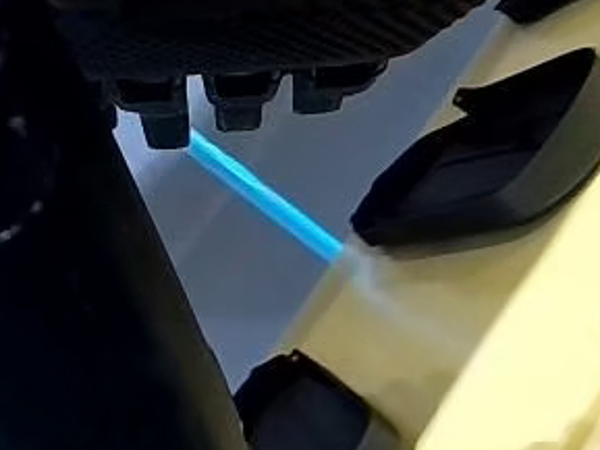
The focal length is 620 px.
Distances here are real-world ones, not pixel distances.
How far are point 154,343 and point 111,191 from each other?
0.054 ft

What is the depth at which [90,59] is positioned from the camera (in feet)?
0.219

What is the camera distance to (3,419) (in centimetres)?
5.6

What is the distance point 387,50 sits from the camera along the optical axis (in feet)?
0.255

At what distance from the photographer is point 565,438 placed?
1.123 ft

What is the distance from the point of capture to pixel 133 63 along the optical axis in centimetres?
7.0

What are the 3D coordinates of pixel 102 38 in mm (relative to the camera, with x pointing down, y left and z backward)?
(-19, 20, -63)

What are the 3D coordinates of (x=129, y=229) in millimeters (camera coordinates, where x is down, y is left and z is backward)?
(0, 17, -61)

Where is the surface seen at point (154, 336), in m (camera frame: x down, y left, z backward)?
(0.011, 0.015, -0.063)

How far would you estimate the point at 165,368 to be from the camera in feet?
0.210

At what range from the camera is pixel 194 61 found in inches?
2.80

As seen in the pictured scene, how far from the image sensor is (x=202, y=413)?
0.226 feet

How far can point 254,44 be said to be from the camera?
6.9cm
